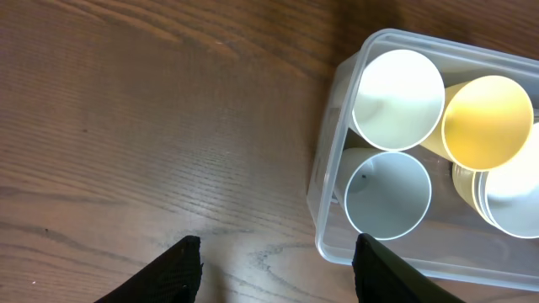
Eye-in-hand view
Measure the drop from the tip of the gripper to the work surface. 21.0 cm
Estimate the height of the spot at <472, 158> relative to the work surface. 8.1 cm
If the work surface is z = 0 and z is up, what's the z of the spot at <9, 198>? 0.0 cm
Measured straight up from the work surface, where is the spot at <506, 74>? 8.6 cm
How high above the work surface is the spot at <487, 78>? 8.7 cm
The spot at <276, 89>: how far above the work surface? 0.0 cm
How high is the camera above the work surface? 29.7 cm
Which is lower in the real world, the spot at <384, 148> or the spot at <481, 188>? the spot at <481, 188>
